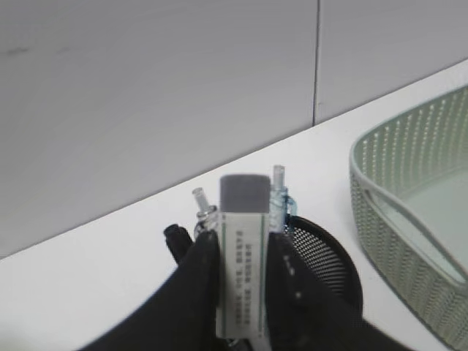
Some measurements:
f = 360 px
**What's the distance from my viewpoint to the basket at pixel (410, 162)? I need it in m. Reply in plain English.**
From where the picture was taken, the basket at pixel (410, 162) is about 0.293 meters away.

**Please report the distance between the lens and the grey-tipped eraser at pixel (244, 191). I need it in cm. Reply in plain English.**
Along the camera's viewing axis, the grey-tipped eraser at pixel (244, 191) is 10.6 centimeters out.

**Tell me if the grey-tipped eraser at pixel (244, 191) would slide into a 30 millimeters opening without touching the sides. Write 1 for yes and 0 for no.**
1

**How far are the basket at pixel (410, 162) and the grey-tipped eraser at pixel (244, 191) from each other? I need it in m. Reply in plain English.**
A straight line from the basket at pixel (410, 162) to the grey-tipped eraser at pixel (244, 191) would be 0.233 meters long.

